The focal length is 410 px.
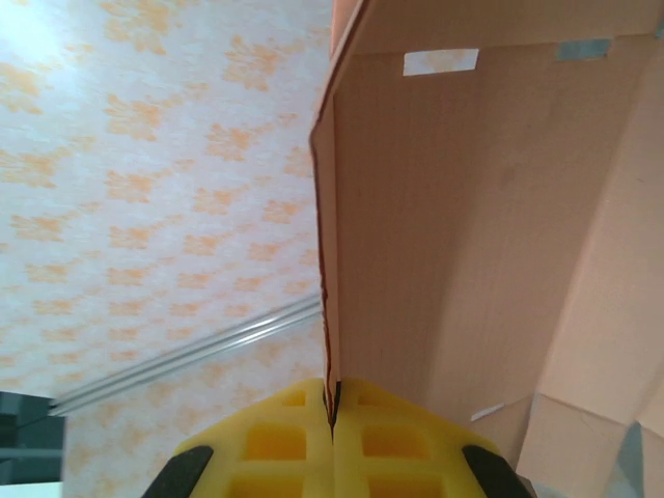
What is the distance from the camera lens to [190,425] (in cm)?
77.7

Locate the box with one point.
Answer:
(466, 208)

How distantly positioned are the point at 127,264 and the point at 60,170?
0.19 m

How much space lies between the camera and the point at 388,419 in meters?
0.07

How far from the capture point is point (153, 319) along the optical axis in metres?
0.70

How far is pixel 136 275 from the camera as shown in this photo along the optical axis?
58.4 centimetres

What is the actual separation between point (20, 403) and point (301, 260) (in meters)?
2.28

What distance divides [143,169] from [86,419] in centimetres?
69.2

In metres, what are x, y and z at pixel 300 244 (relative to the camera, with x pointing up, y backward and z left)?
(0.002, -0.634, 0.056)

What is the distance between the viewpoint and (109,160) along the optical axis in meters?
0.41

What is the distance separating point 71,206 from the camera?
44.3 cm

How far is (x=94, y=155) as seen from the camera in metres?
0.40

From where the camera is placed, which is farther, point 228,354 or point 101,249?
point 228,354

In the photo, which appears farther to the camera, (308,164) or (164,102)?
(308,164)

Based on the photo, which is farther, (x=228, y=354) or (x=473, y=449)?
(x=228, y=354)

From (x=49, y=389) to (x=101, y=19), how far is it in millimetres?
824

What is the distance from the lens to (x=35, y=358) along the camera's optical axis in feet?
2.31

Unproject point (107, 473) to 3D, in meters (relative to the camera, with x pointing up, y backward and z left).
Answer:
(-0.443, -0.781, 0.445)

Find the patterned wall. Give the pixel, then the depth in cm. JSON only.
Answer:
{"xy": [156, 157], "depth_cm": 42.1}
